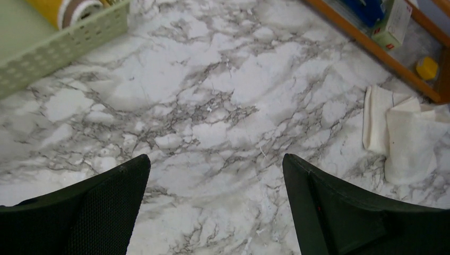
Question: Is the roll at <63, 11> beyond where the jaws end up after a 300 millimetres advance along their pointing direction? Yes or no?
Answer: no

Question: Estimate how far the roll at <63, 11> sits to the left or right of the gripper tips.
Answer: 189 millimetres left or so.

